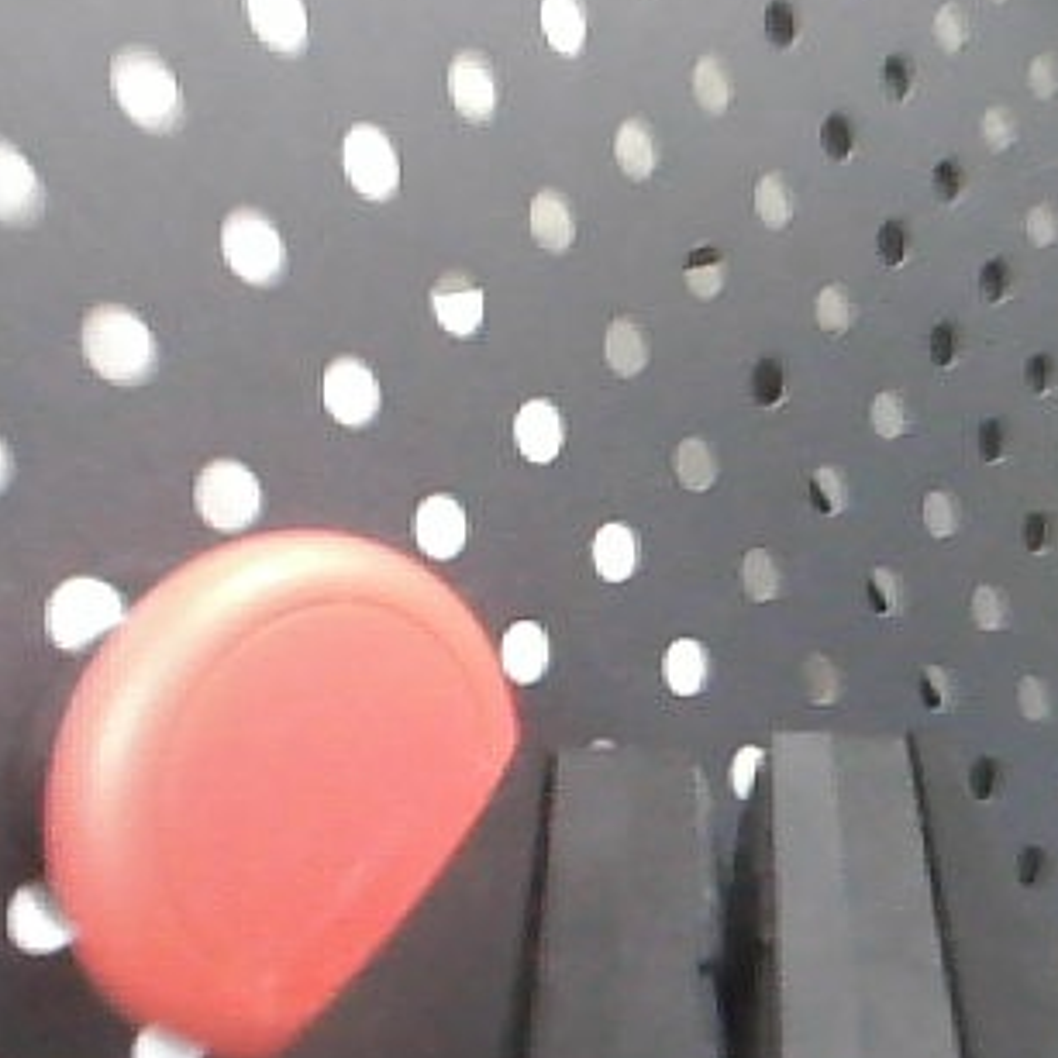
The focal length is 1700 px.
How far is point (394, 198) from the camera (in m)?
0.17
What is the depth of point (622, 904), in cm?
9.2
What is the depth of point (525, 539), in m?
0.17
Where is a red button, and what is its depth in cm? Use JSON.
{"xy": [277, 787], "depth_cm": 13.5}
